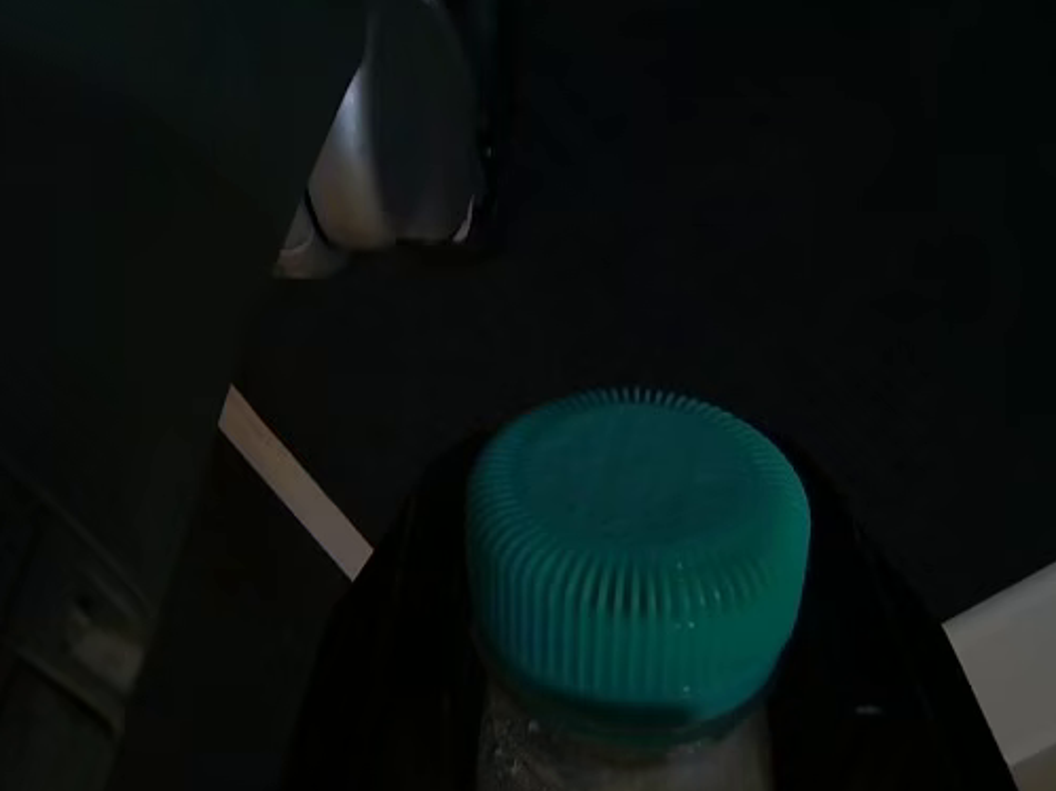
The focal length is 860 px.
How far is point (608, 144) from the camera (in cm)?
57.1
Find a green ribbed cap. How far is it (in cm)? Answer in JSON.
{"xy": [638, 525], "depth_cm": 6.5}
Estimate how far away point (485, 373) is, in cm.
61.7
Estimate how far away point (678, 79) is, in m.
0.559
